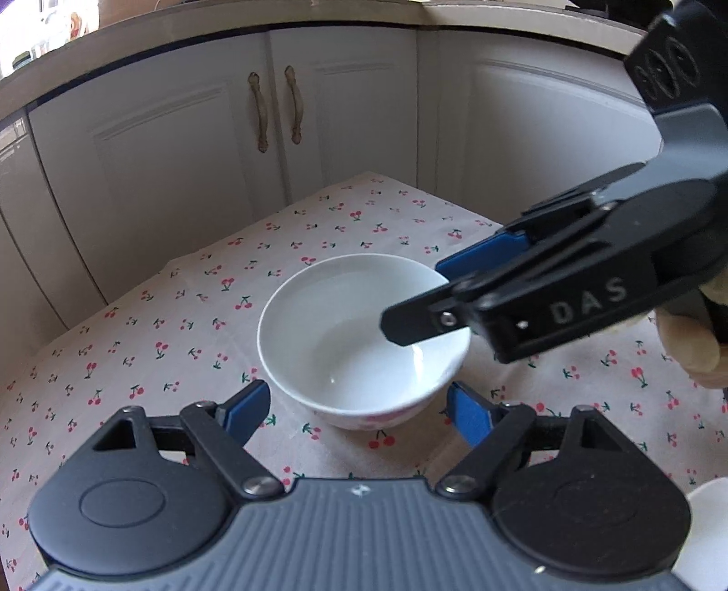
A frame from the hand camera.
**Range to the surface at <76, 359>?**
220 millimetres

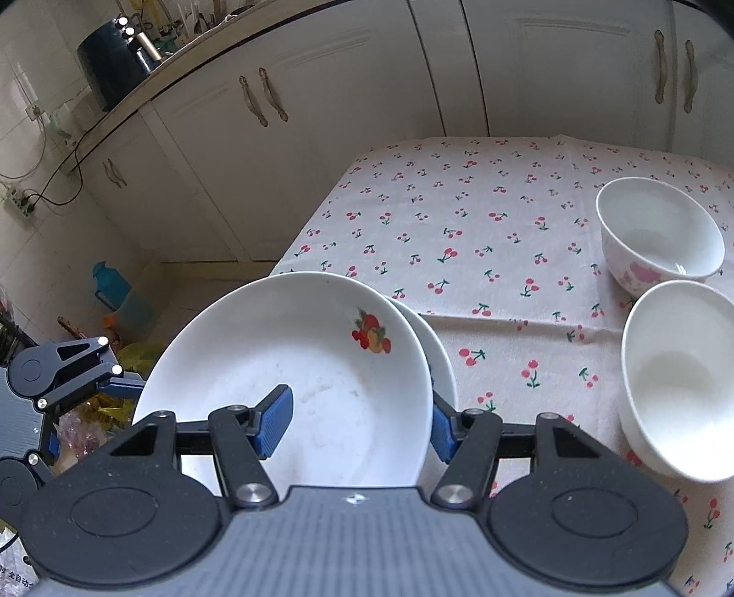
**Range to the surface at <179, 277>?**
1500 millimetres

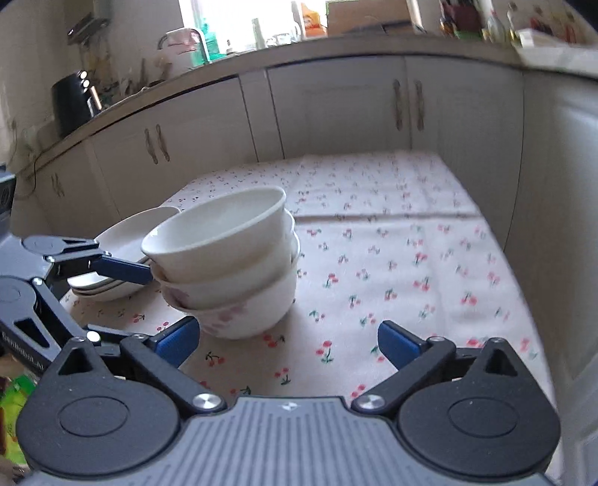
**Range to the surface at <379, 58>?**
567 millimetres

